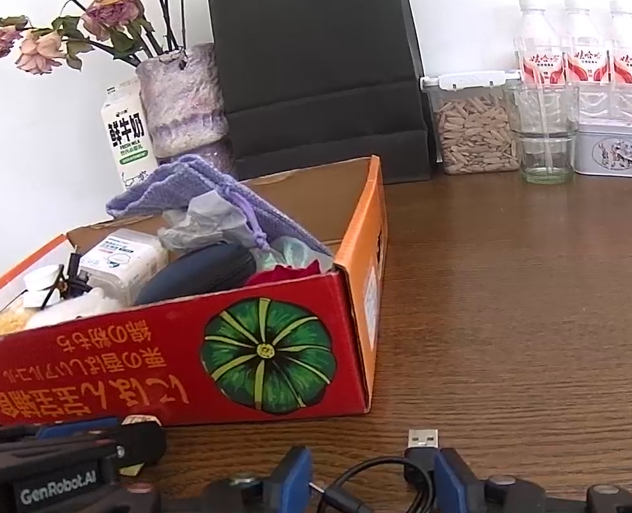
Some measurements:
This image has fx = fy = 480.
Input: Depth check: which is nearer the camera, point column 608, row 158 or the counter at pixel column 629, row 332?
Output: The counter at pixel column 629, row 332
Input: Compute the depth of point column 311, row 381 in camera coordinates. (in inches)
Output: 7.8 inches
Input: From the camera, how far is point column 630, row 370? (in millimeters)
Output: 185 millimeters
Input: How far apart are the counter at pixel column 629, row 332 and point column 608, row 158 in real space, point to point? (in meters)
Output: 0.350 meters
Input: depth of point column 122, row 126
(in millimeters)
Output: 694 millimeters
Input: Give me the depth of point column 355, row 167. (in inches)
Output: 15.4 inches
